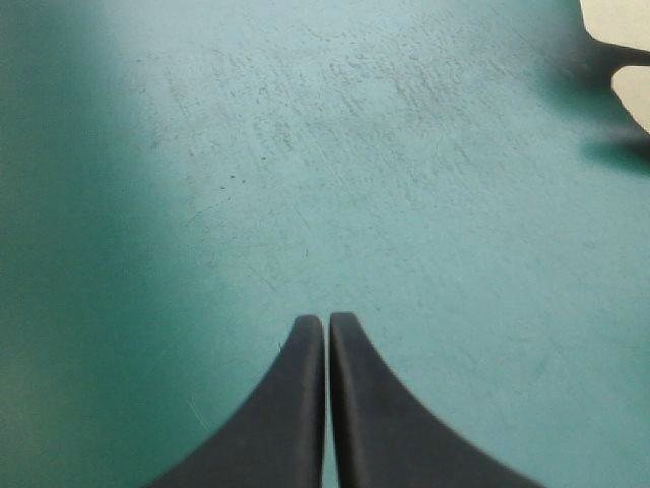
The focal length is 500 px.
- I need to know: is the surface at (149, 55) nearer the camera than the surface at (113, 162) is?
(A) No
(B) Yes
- (A)
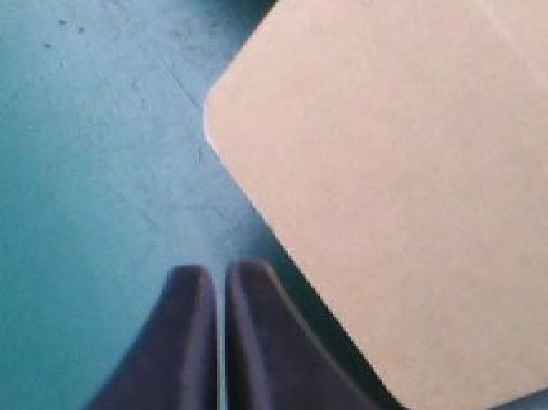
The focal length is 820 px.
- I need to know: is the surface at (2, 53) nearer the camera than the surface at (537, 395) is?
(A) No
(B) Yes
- (A)
